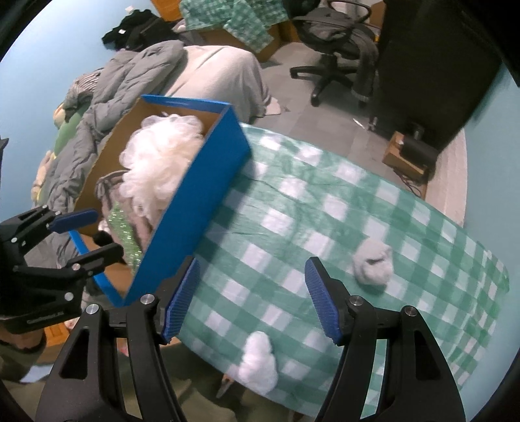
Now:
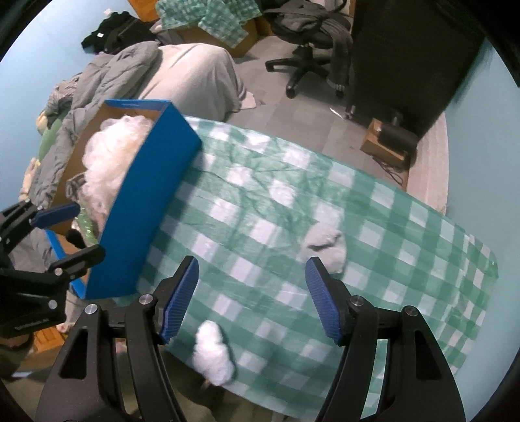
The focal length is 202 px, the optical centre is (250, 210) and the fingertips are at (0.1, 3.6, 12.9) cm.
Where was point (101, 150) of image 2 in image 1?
[150, 149]
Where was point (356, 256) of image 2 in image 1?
[397, 268]
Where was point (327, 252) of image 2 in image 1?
[380, 265]
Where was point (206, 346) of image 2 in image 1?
[254, 357]
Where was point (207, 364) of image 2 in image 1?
[254, 374]
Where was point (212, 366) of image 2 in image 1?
[259, 376]
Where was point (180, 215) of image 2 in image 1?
[229, 223]
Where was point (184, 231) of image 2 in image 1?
[233, 240]
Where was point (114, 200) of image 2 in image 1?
[166, 206]
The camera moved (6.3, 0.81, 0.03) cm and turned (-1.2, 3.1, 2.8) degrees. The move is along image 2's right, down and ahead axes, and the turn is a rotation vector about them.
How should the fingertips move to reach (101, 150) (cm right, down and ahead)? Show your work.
In image 1: (150, 149)
Lens distortion: too large to triangulate
Depth by eye ≈ 21.3 cm
Right of the camera ≈ -20.8 cm
Down from the camera ≈ -8.4 cm
From the fingertips = (right, down, depth) - fingertips = (-20.8, -8.4, 21.3) - (0.1, 3.6, 12.9) = (-20.9, -12.0, 8.4) cm
Between the fingers? no
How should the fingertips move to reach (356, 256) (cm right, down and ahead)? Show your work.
In image 1: (397, 268)
Lens distortion: too large to triangulate
Depth by eye ≈ 23.7 cm
Right of the camera ≈ 14.1 cm
Down from the camera ≈ 6.1 cm
From the fingertips = (right, down, depth) - fingertips = (14.1, 6.1, 23.7) - (0.1, 3.6, 12.9) = (14.0, 2.5, 10.8) cm
Between the fingers? no
